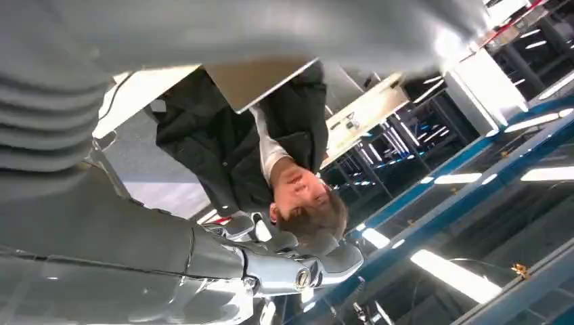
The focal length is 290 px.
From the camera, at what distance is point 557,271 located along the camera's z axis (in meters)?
1.917

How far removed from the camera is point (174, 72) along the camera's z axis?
619mm

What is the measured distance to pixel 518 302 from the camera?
1938 mm

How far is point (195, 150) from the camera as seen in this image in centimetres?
87.8

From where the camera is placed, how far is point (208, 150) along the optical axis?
0.880 metres

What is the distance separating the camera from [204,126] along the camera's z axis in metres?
0.887
